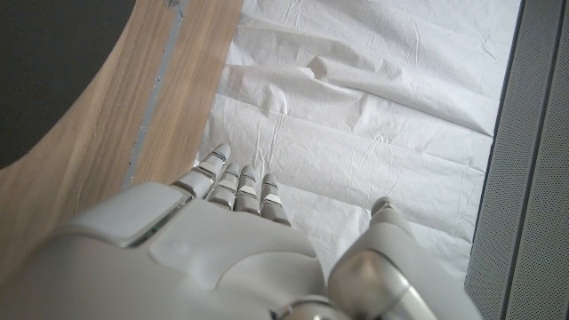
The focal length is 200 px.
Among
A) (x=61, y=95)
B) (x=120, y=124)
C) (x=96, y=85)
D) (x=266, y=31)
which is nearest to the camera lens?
(x=61, y=95)

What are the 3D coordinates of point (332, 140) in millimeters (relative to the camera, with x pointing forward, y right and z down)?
(565, 150, -63)

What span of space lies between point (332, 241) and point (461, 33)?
733 mm

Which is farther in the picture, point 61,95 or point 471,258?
point 471,258

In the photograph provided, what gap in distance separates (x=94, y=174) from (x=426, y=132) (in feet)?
2.498

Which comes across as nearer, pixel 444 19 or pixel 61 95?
pixel 61 95

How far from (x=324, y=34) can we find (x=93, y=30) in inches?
23.00

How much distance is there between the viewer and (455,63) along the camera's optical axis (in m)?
0.616

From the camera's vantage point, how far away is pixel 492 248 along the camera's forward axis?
1.090m

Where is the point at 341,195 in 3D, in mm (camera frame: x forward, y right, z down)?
(560, 174, 80)

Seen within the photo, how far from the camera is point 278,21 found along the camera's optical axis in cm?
56.0

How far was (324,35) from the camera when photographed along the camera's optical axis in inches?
22.58

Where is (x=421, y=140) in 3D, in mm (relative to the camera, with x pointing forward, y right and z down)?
(603, 432, -67)

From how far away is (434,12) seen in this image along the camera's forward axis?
24.27 inches

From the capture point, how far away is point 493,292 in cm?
103.7

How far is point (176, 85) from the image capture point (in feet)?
1.006

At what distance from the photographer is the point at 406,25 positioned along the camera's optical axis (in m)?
0.596

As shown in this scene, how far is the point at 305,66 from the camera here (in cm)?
56.2

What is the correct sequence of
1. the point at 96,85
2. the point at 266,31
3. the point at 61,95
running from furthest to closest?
the point at 266,31 → the point at 96,85 → the point at 61,95

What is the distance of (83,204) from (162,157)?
0.145m

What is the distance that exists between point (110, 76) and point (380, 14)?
2.286 feet

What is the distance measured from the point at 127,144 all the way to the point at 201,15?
227 millimetres
